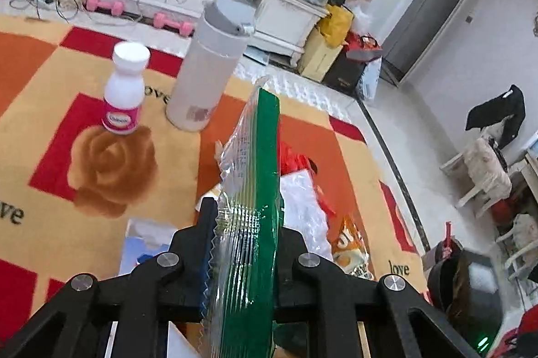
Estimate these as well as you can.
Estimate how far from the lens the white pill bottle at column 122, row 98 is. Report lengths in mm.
The camera is 297 mm from the white pill bottle at column 122, row 98.
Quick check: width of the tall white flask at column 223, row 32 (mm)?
59 mm wide.
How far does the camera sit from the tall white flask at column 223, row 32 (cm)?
28.7 cm from the camera.
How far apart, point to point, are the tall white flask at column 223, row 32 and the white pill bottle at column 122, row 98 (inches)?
Estimated: 5.3 in.
